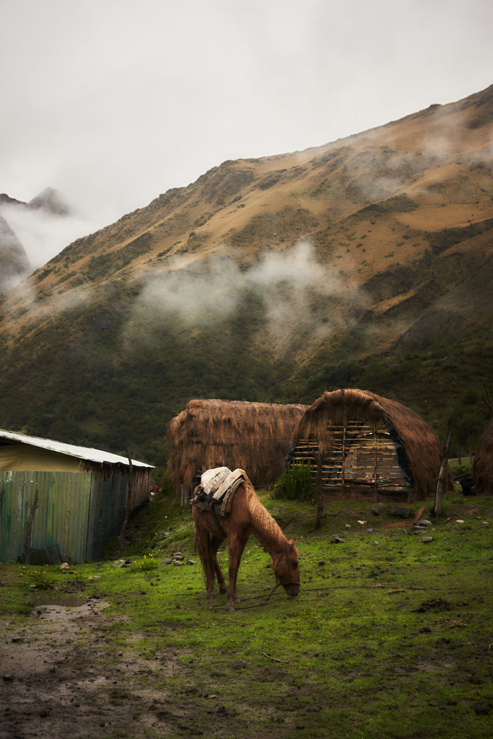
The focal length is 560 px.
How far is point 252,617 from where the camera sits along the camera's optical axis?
7481mm

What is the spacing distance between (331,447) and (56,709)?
13.4 m

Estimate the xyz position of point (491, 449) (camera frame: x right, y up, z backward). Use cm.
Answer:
(742, -240, -1757)

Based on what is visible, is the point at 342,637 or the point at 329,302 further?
the point at 329,302

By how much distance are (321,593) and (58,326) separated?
57481 millimetres

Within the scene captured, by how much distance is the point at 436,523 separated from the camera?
13.5 metres

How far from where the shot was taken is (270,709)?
15.2ft

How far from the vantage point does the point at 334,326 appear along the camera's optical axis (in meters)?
57.7

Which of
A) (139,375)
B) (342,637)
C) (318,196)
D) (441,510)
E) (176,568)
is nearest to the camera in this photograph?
(342,637)

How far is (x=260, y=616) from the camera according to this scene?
750 centimetres

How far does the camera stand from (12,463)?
14.6 metres

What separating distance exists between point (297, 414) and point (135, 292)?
43.0m

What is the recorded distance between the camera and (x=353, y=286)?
6046 centimetres

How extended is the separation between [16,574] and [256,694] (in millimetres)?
6254

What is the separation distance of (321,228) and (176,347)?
2638 cm

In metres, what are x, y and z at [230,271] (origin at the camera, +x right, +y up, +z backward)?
(-1.85, 11.36, -64.12)

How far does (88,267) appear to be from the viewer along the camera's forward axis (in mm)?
78002

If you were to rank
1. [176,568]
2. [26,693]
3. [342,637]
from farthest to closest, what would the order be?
[176,568], [342,637], [26,693]

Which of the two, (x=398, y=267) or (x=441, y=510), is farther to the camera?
(x=398, y=267)

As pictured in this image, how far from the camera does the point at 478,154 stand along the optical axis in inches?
2894

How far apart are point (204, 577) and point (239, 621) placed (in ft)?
8.29

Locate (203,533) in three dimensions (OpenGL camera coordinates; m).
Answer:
(-0.67, -2.47, -8.70)

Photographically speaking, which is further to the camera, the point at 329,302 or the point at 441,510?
the point at 329,302
